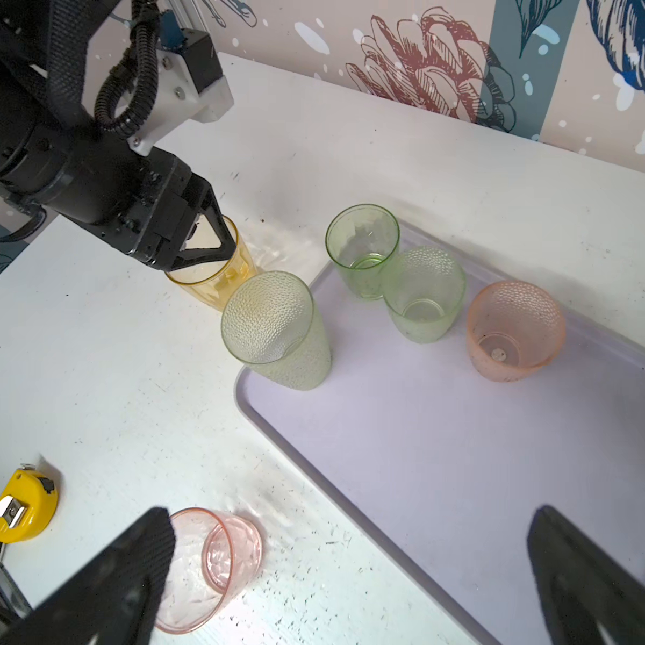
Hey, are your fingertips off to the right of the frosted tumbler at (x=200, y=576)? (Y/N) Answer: Y
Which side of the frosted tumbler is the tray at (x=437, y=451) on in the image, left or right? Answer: right
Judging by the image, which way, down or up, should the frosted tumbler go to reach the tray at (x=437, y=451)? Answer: up
